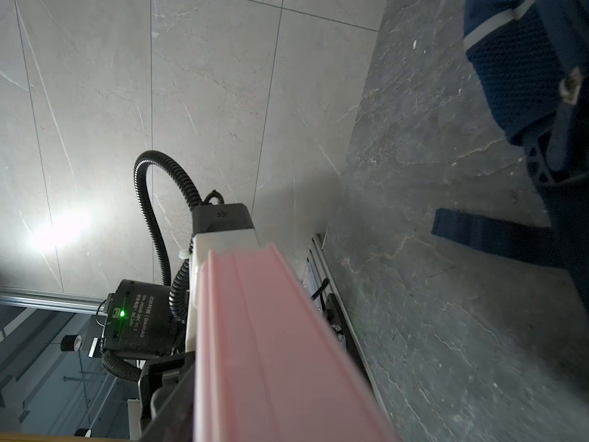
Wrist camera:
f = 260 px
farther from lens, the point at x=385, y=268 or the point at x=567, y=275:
The point at x=385, y=268
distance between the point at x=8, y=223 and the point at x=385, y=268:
87.4 cm
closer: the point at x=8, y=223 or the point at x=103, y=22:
The point at x=103, y=22
